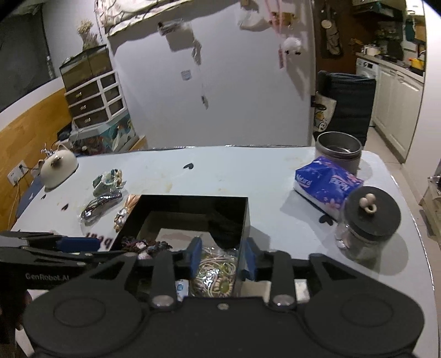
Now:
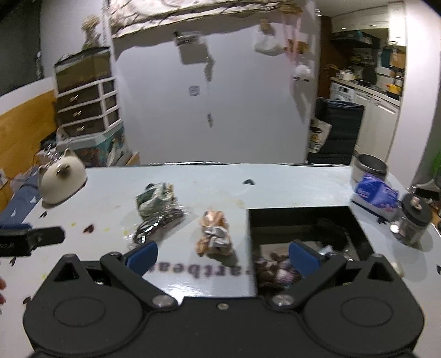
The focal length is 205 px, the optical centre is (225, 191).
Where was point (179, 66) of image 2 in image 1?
[169, 54]
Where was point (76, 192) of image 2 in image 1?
[68, 178]
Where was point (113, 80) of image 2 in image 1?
[114, 73]
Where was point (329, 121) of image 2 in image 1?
[334, 96]
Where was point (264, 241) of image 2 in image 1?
[164, 226]
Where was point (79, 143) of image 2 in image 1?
[85, 133]
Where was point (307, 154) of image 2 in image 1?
[312, 133]
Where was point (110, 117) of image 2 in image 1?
[112, 107]
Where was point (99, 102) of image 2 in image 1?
[100, 96]
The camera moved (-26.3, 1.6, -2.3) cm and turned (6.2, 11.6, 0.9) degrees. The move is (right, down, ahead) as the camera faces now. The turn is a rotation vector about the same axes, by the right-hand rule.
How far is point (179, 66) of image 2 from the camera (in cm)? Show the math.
Same point in image 1: (169, 54)
Lens distortion: too large to triangulate
Estimated depth: about 94.3 cm
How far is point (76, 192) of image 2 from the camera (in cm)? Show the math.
Same point in image 1: (68, 178)
Lens distortion: too large to triangulate
Estimated depth: about 50.7 cm
